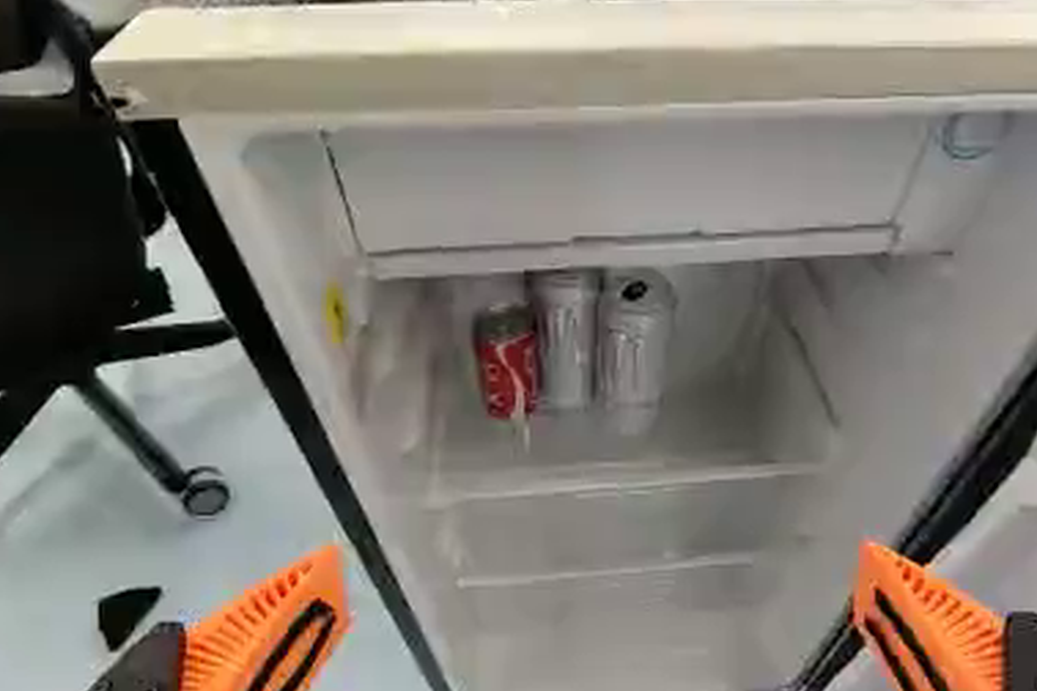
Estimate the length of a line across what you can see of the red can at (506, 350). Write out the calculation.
Physical span ≈ 10.0 cm
Edges: (503, 311), (512, 418)
Span in pixels = √((512 − 503)² + (418 − 311)²) = 107 px
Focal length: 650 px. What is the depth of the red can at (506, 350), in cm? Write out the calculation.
Depth = focal length × physical span ÷ span in pixels = 650 × 10.0 ÷ 107 = 60.7 cm
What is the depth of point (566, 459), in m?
0.624
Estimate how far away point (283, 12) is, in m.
0.242
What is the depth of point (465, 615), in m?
0.785
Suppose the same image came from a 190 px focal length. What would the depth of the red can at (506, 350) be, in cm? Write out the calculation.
Depth = focal length × physical span ÷ span in pixels = 190 × 10.0 ÷ 107 = 17.8 cm
